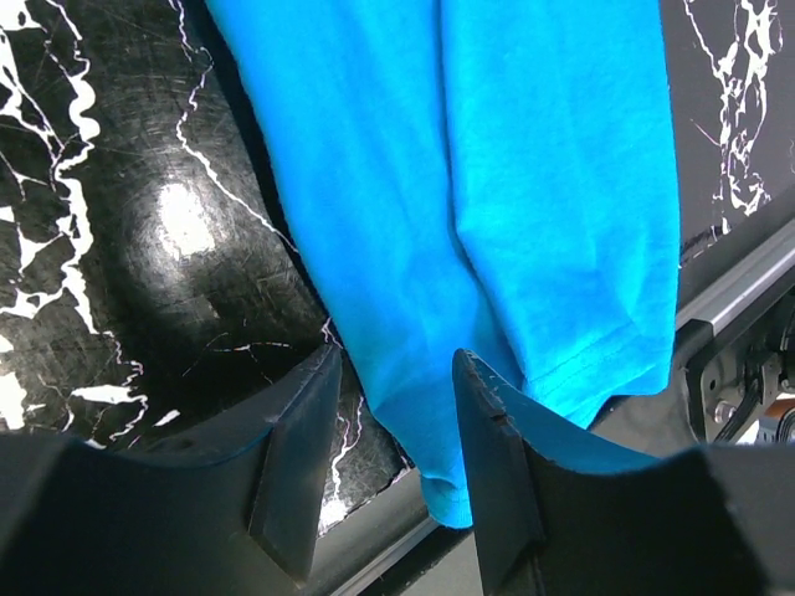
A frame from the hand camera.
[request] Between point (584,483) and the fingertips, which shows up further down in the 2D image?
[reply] point (584,483)
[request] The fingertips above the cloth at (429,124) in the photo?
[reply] no
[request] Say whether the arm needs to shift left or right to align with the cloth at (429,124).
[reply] right
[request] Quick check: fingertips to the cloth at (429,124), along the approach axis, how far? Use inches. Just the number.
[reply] 2.2
